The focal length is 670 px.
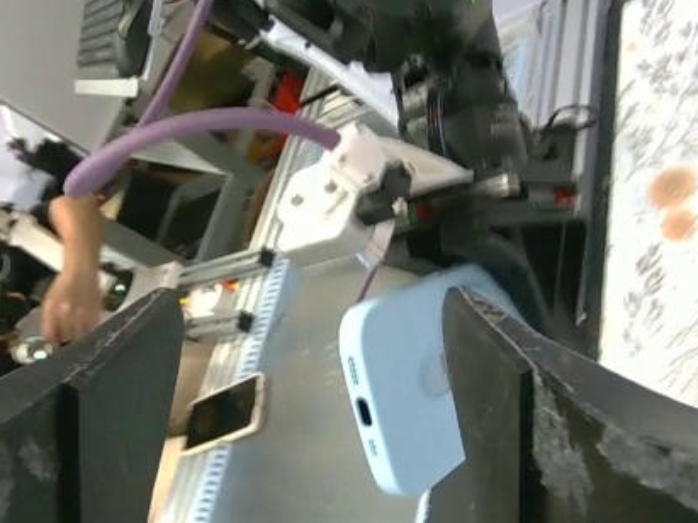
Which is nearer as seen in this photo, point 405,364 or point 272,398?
point 405,364

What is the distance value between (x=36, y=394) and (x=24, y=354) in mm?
1060

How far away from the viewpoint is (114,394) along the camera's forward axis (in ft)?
0.333

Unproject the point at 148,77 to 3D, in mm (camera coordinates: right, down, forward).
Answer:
(-233, -214, 750)

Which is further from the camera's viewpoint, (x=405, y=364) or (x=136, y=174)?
(x=136, y=174)

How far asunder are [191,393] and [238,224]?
1507mm

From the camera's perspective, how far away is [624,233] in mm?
603

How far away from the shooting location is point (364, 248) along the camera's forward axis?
25.3cm

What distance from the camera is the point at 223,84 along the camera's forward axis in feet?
11.146

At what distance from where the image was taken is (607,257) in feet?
1.983

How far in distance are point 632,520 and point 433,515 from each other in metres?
0.585

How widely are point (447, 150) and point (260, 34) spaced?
32.6 cm

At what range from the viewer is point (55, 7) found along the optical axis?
2.153 meters

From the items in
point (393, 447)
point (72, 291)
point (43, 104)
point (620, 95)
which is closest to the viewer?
point (393, 447)

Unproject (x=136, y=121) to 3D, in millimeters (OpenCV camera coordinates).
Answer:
(-796, -525, 2425)

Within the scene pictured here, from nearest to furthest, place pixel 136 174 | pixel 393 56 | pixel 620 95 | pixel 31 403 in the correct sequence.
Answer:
pixel 31 403, pixel 393 56, pixel 620 95, pixel 136 174

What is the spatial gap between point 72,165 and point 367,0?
89.11 inches

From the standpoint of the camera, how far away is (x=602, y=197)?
0.638 meters

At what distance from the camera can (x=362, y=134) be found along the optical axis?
0.766ft

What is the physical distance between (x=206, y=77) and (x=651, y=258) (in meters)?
3.100

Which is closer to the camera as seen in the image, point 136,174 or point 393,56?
point 393,56

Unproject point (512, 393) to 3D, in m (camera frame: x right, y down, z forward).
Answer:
(0.024, 0.019, 0.099)

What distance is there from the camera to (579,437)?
7.5cm
